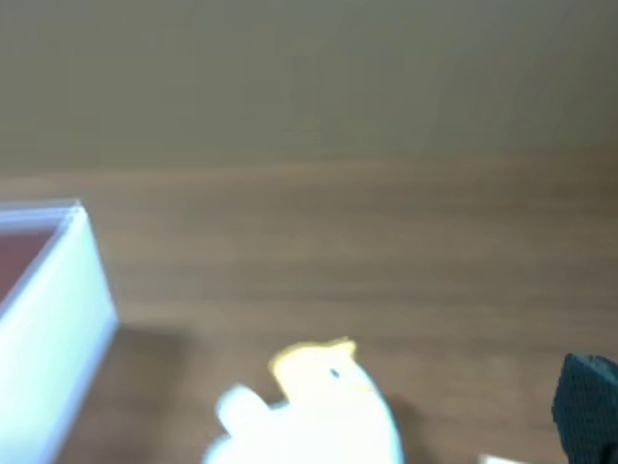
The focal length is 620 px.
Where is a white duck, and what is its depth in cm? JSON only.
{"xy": [309, 447], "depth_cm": 24.6}
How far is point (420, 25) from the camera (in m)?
0.578
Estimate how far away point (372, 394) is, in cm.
29.3
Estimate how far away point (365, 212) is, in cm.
53.3
